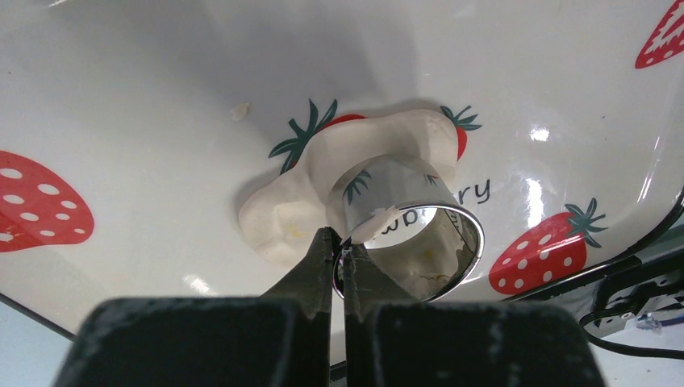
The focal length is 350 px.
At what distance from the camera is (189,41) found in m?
0.117

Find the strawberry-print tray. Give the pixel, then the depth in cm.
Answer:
(153, 97), 12.6 cm

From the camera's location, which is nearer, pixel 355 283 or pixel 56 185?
pixel 355 283

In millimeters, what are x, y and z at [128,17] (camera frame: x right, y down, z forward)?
(-69, -56, 109)

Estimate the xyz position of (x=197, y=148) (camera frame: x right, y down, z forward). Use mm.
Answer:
(-60, -19, 141)

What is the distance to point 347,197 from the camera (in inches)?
5.42

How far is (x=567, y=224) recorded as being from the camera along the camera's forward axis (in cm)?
22.8

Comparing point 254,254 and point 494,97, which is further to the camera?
point 254,254

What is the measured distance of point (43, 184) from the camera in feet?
0.445

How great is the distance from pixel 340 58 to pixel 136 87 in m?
0.074

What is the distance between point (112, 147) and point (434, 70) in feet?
0.433

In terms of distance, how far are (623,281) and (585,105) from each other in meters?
0.203

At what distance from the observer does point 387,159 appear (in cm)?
14.9

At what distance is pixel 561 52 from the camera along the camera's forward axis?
15.1cm

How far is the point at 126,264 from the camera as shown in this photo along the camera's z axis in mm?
169

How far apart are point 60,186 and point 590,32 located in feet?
0.755

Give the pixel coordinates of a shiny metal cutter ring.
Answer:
(407, 211)

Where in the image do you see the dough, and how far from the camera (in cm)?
(284, 211), 16.4 cm

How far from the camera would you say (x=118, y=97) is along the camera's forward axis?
0.123m

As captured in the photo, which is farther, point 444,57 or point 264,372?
point 444,57
